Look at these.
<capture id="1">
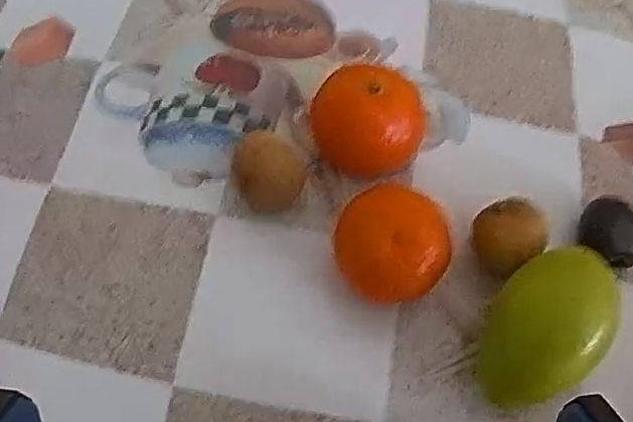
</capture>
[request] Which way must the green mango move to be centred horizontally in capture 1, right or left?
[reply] left
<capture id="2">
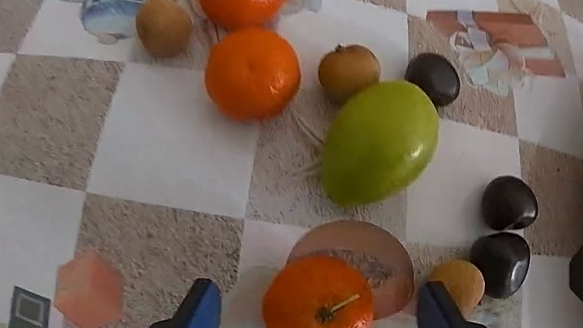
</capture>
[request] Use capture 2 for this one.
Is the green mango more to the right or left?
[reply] right
